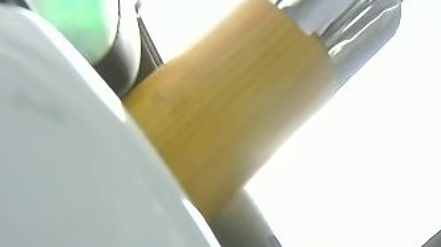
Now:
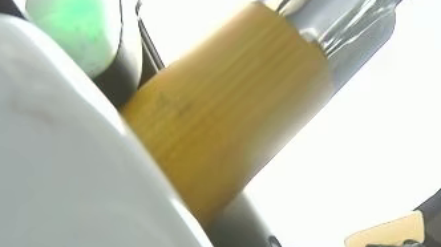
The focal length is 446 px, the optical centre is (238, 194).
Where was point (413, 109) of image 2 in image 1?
[354, 176]
